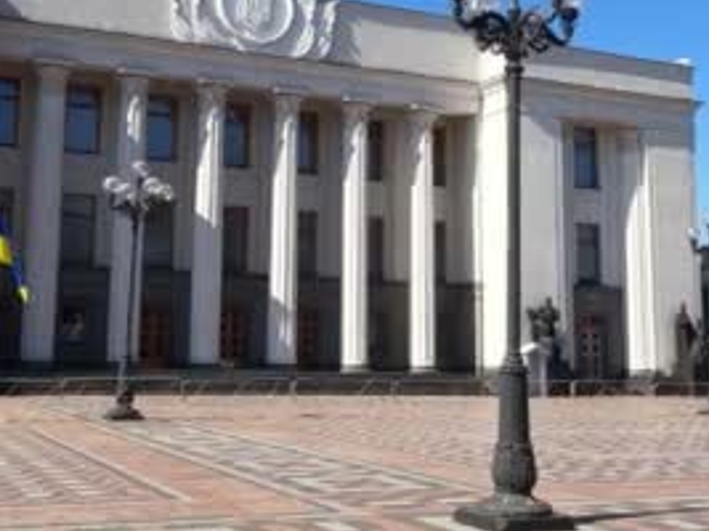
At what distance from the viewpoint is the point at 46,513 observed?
948cm

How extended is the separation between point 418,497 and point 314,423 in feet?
36.1

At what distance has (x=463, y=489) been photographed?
38.9 ft

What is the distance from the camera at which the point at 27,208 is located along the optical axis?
3311 centimetres

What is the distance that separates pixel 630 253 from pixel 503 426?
116ft

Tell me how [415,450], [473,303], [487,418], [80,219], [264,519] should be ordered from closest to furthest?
[264,519], [415,450], [487,418], [80,219], [473,303]

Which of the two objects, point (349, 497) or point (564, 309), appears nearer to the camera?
point (349, 497)

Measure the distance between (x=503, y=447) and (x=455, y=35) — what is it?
3357 cm

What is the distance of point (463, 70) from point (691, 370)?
50.0 ft

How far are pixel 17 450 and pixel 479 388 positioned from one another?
25303 mm

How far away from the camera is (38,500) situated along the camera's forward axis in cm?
1025

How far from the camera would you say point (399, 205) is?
4035 centimetres

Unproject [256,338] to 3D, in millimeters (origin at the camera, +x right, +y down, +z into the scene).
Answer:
(-3598, 2635, 37291)

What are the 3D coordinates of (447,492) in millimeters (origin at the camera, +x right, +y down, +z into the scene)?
(1015, 2499, 11593)

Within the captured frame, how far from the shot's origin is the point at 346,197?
38.1 metres

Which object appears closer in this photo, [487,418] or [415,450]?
[415,450]

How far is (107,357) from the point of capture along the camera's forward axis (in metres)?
34.1

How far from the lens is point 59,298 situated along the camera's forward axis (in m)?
34.0

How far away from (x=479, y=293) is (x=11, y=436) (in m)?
25.9

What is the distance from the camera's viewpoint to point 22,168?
34052mm

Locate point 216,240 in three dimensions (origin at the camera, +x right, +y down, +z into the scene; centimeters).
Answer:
(-482, -89, 3537)

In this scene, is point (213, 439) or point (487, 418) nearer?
point (213, 439)

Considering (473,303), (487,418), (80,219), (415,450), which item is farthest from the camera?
(473,303)
